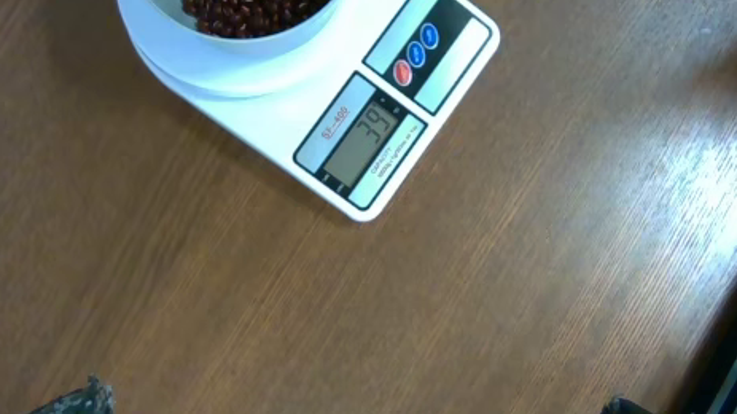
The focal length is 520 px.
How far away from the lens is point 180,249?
1.066 feet

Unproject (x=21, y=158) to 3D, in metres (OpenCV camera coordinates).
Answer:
(-0.225, -0.031, 0.332)

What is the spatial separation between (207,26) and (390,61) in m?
0.11

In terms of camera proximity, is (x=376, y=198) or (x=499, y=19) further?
(x=499, y=19)

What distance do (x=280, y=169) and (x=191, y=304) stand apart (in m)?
0.10

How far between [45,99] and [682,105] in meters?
0.42

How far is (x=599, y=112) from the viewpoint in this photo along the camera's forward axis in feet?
1.13

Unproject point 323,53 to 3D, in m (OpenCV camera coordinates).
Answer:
(-0.026, -0.090, 0.310)

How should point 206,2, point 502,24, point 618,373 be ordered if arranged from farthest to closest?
point 502,24 → point 618,373 → point 206,2

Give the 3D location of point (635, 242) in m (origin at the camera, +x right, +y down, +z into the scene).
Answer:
(0.171, 0.023, 0.331)

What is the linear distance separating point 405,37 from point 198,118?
142 mm

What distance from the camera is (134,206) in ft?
1.08

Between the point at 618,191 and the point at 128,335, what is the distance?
0.33m

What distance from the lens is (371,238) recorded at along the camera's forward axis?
328mm

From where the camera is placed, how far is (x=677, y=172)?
33.8cm

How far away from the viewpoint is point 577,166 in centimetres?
33.8

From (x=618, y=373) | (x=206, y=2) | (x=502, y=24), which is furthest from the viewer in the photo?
(x=502, y=24)

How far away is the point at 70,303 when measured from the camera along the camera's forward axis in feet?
1.05

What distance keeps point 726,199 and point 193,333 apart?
0.35 meters

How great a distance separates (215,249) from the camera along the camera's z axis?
0.33 m

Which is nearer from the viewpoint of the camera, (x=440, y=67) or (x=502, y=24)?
(x=440, y=67)

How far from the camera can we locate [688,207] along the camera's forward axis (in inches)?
13.20

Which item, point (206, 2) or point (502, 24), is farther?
point (502, 24)
